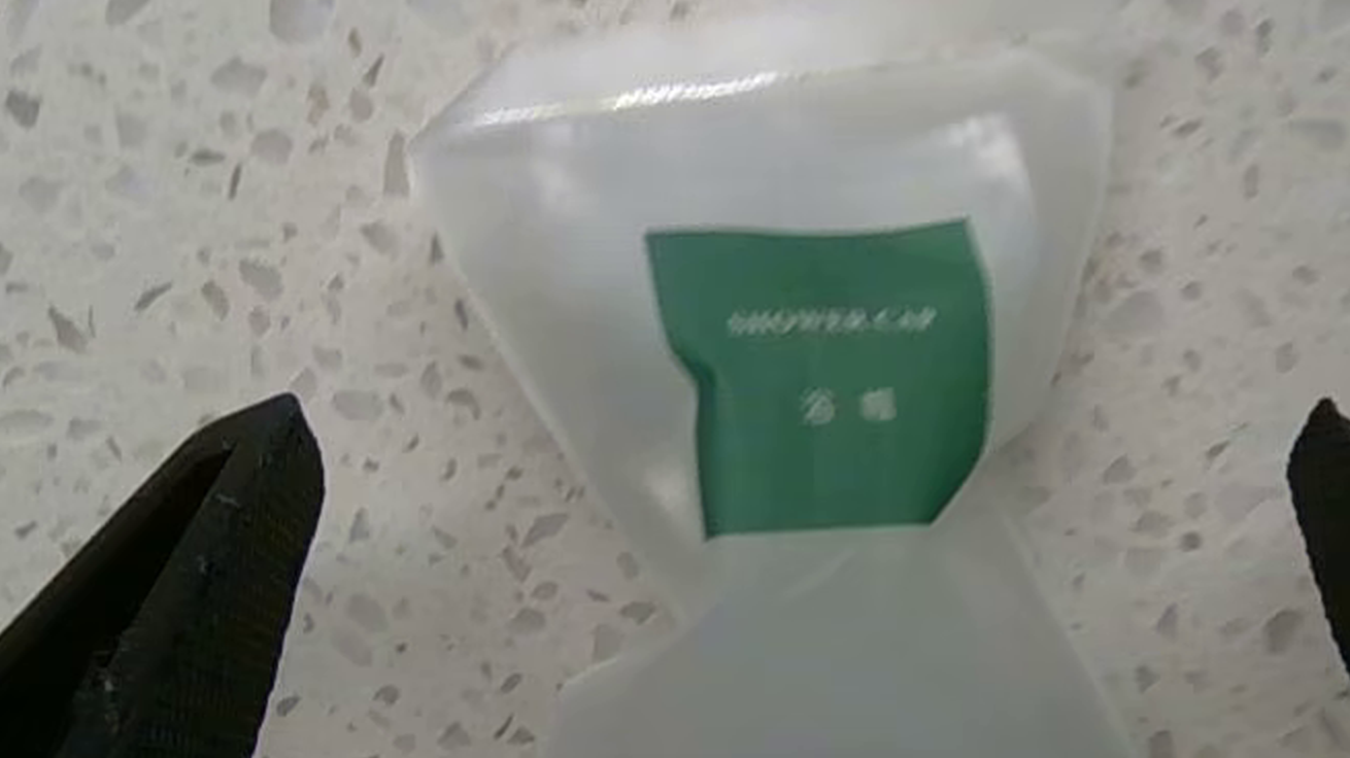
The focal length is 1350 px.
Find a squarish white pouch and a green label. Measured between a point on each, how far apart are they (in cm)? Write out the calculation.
Squarish white pouch: pixel (767, 207), depth ≈ 11.5 cm
Green label: pixel (823, 324), depth ≈ 11.0 cm
Offset in the image plane ≈ 1.2 cm
Depth offset = 11.5 - 11.0 = 0.5 cm
Distance = √(offset in the image plane² + depth offset²) = √(1.2² + 0.5²) = 1.3 cm
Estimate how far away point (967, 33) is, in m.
0.128
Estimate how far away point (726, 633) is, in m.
0.109
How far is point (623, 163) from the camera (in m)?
0.118
